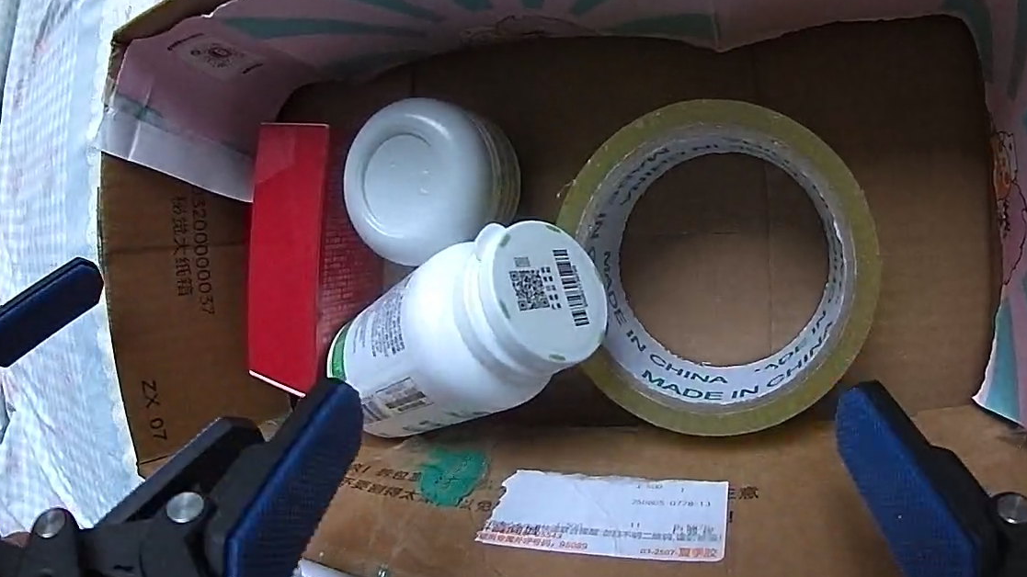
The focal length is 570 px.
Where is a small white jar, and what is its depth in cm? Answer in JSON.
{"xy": [473, 333], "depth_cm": 13.3}
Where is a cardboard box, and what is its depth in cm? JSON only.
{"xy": [893, 93], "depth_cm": 16.8}
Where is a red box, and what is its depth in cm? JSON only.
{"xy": [310, 271], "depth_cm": 18.6}
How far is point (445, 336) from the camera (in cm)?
13.8
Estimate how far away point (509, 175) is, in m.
0.184
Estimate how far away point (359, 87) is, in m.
0.219
